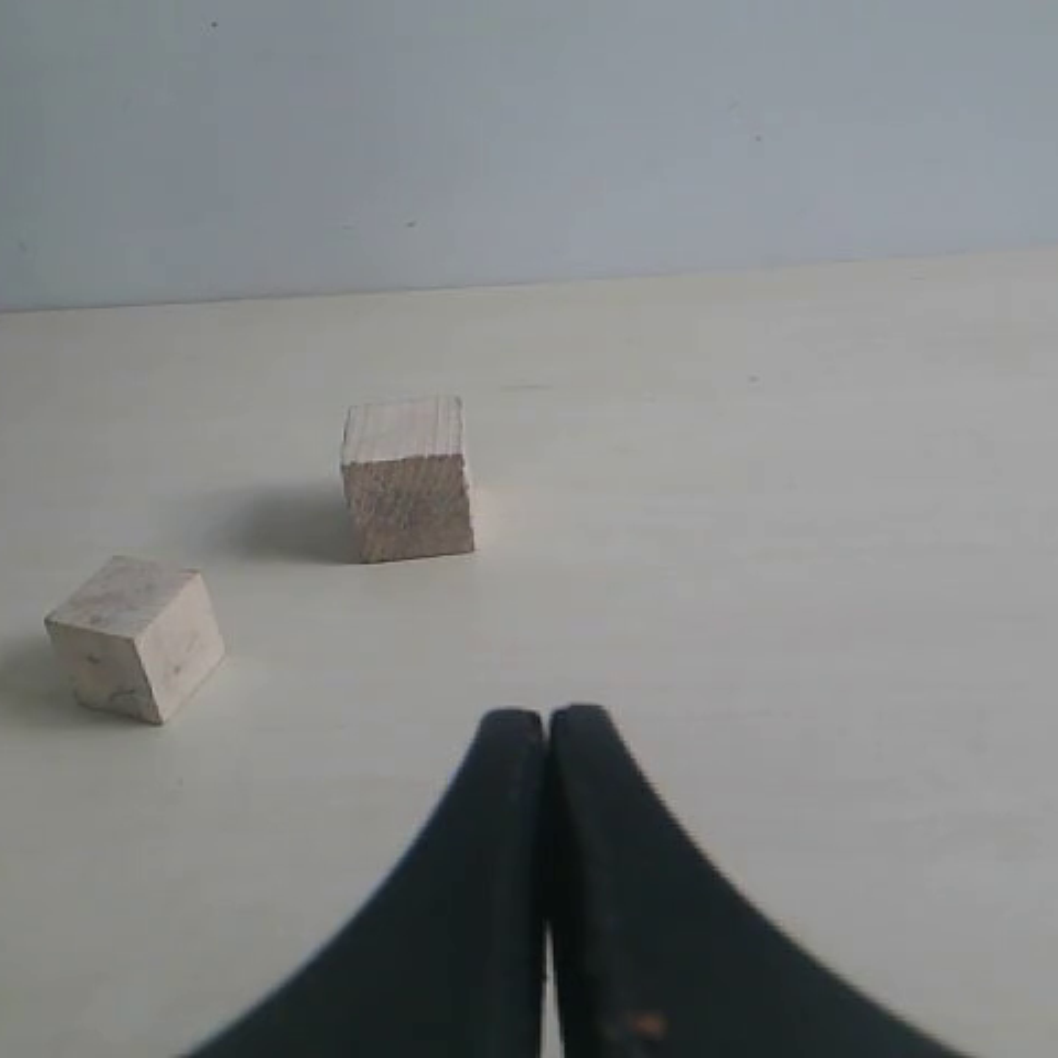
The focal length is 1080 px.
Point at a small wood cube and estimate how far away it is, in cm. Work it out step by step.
Location: (135, 638)
Opposite edges: (77, 695), (201, 583)
Size in the image = √((201 − 77)² + (695 − 583)²) = 167 px
Actual size ≈ 6.0 cm
Depth = focal length × actual size ÷ size in the image = 1080 × 6.0 ÷ 167 = 38.8 cm
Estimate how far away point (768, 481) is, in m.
0.482
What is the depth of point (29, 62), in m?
0.638
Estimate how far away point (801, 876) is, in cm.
31.4
